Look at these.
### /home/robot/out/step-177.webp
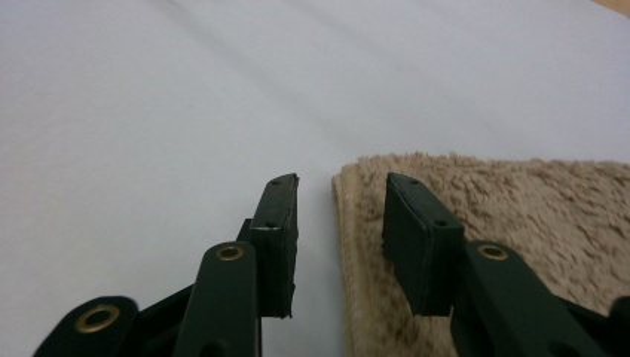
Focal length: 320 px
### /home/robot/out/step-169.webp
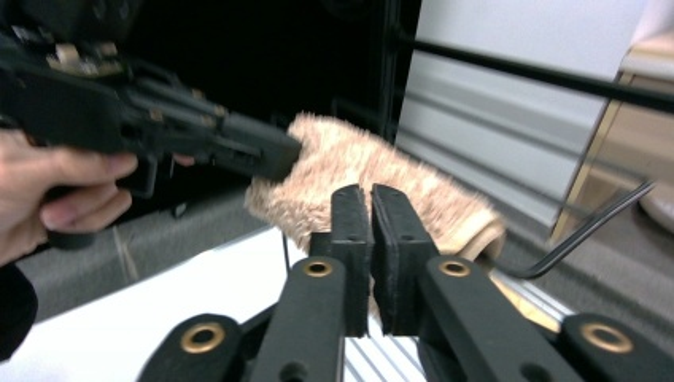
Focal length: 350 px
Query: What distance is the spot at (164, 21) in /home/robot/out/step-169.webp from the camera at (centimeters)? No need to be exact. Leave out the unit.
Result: 105
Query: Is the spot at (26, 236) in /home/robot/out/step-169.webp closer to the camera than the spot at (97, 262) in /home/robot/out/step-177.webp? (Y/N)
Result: N.
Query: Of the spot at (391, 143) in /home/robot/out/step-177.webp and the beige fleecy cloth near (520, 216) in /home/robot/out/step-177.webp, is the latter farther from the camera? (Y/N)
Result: N.
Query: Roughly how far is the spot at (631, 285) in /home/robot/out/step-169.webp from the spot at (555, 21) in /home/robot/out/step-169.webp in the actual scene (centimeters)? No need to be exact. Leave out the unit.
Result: 93
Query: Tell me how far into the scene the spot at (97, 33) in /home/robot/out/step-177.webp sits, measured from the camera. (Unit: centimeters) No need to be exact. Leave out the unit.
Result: 19
